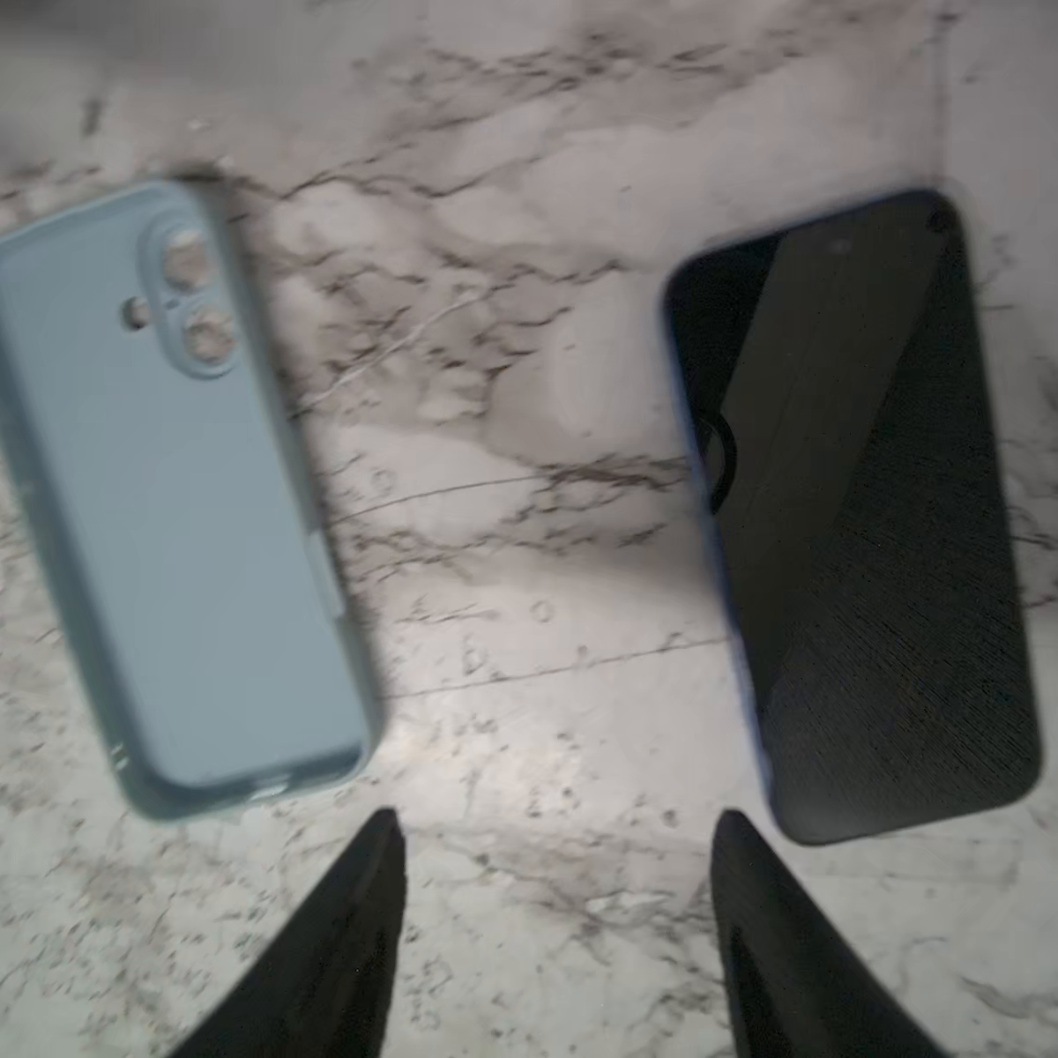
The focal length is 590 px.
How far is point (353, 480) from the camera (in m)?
0.16
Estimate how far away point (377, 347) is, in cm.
15.4
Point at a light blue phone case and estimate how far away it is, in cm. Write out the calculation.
Position in the image: (153, 457)
Edges: (38, 553), (304, 460)
Size in the image = √((304 - 38)² + (553 - 460)²) = 282 px
True size ≈ 7.8 cm
Depth = focal length · true size / size in the image = 590 · 7.8 / 282 = 16.3 cm
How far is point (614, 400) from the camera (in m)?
0.15
